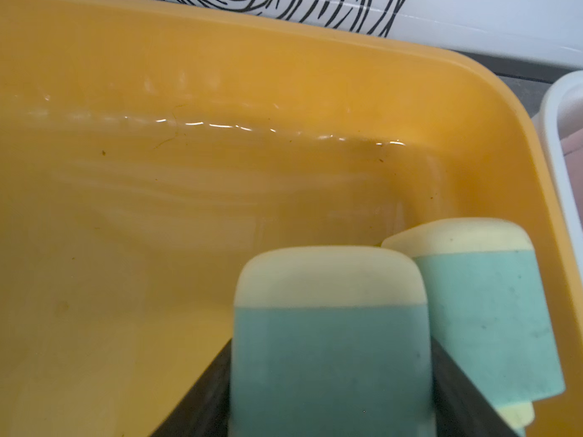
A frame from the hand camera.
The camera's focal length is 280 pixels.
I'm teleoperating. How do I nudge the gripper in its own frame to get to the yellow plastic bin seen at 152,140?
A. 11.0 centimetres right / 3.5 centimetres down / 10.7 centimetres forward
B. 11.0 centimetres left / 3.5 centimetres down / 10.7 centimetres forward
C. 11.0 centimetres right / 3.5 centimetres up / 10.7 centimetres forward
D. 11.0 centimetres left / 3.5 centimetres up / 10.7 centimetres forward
D
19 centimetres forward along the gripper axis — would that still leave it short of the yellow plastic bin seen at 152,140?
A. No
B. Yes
A
